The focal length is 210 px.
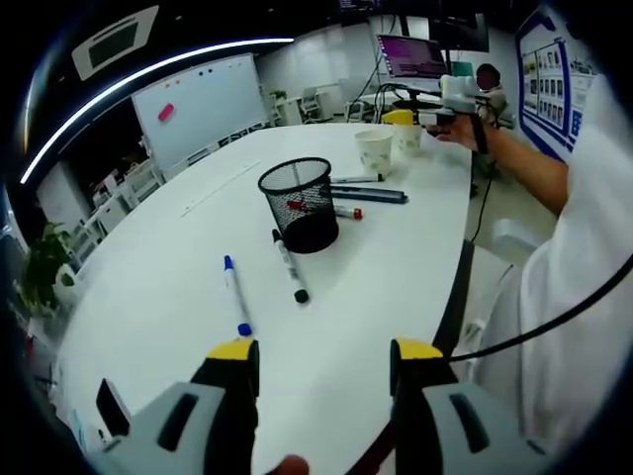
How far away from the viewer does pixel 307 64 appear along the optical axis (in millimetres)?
3718

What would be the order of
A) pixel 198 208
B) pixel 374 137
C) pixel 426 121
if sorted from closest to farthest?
1. pixel 426 121
2. pixel 374 137
3. pixel 198 208

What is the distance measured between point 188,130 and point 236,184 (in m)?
0.935

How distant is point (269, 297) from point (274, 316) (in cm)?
2.7

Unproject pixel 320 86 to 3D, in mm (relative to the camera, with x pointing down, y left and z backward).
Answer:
(-3560, 88, -3839)

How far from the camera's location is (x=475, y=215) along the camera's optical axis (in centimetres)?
128.7

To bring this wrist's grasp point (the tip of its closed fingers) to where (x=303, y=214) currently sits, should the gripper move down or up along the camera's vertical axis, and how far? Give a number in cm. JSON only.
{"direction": "up", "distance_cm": 8.1}

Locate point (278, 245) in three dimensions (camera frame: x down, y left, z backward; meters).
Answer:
(0.007, 0.062, -0.276)

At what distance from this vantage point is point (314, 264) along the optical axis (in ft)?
0.845

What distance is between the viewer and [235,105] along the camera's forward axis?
1123mm

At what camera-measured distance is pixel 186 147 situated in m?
0.999

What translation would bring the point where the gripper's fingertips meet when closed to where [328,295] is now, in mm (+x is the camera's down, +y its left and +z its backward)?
(9, -7, -96)

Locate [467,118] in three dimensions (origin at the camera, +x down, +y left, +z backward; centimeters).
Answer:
(-22.5, -26.2, -26.5)

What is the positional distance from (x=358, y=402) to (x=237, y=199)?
1.460ft

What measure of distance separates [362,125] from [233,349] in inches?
34.00

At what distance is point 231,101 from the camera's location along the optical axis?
1089 millimetres

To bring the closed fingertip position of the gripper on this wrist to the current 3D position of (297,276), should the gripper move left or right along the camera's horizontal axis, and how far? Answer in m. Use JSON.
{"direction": "left", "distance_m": 0.029}

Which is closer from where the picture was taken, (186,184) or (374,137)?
(374,137)

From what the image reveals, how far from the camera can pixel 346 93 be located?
223.6 centimetres

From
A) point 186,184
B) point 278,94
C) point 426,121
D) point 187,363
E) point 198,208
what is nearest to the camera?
point 187,363

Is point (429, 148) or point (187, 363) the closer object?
point (187, 363)

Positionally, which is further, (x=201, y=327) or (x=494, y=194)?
(x=494, y=194)

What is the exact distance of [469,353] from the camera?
0.199 meters

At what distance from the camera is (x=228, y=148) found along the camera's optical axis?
929 mm

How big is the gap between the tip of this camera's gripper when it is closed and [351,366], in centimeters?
7.5

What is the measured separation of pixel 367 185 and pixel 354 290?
0.222 meters

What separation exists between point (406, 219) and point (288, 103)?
170.99 inches
